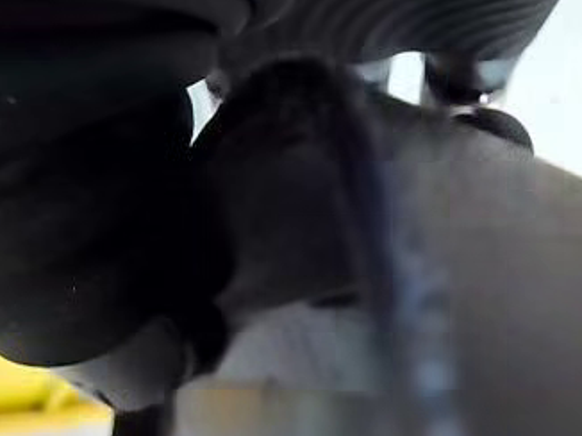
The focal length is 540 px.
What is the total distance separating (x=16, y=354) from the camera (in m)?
0.07

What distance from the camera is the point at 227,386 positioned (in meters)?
0.09

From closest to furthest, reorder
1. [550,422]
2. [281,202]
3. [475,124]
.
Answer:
[550,422]
[281,202]
[475,124]

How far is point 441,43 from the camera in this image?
0.10 meters

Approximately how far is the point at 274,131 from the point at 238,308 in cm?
2.9

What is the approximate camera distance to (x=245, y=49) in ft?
0.32

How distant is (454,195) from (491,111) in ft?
0.18

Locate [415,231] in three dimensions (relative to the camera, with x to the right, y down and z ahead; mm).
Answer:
(16, 2, 71)

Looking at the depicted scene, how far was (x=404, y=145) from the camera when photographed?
8.0 centimetres

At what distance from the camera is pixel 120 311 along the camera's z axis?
0.08 meters

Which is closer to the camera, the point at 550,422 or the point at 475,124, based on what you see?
the point at 550,422

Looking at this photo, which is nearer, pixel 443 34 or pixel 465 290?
pixel 465 290

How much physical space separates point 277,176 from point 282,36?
0.080ft

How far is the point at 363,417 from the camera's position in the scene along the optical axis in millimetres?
65

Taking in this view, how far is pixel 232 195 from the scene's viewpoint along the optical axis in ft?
0.29

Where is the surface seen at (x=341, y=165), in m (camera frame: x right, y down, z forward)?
(0.008, -0.008, 0.080)

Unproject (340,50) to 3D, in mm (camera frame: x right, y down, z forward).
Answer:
(9, -29, 97)

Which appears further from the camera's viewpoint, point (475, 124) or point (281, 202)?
point (475, 124)

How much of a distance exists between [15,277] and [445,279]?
5.3 centimetres

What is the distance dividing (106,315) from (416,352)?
0.140ft

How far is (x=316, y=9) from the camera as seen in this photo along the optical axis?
8.8 cm

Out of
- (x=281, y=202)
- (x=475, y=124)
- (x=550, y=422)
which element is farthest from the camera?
(x=475, y=124)
